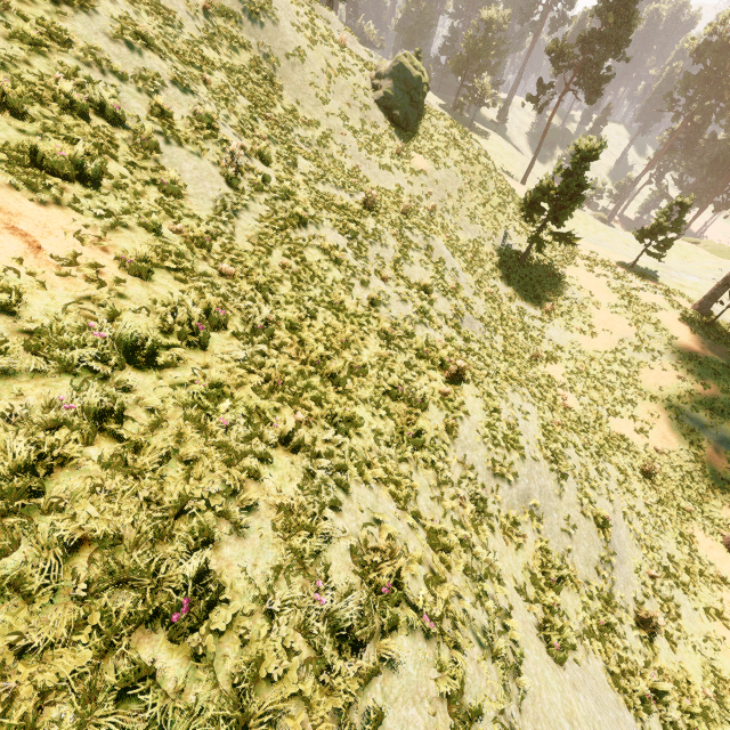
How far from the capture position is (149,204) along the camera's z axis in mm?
7469

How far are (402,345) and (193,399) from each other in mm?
7120

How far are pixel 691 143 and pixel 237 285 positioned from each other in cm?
9109

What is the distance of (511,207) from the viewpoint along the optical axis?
30.8 m

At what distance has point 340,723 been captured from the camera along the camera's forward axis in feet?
9.30

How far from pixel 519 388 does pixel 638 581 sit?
7097 mm

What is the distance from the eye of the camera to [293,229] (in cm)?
1097

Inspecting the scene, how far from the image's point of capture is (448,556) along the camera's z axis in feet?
19.6

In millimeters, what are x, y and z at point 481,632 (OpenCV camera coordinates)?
(1630, 3730, 5090)

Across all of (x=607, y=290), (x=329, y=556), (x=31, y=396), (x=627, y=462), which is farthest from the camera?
(x=607, y=290)

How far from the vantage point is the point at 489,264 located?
2611cm

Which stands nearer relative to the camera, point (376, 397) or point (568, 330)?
point (376, 397)

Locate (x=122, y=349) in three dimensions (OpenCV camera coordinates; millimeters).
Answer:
(-2783, -177, 4191)

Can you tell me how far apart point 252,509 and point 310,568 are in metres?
0.81

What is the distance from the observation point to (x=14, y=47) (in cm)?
720

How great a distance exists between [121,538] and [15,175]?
19.8ft

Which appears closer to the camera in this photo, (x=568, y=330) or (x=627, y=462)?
(x=627, y=462)

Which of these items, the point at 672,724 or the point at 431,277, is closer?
the point at 672,724

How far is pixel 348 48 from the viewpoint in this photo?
81.1ft

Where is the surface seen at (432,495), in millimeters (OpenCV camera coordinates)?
(1339, 2577, 7203)

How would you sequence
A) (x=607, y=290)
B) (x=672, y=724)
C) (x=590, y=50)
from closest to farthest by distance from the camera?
(x=672, y=724)
(x=607, y=290)
(x=590, y=50)

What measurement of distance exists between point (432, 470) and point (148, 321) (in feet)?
19.2

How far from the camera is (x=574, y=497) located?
36.9 ft
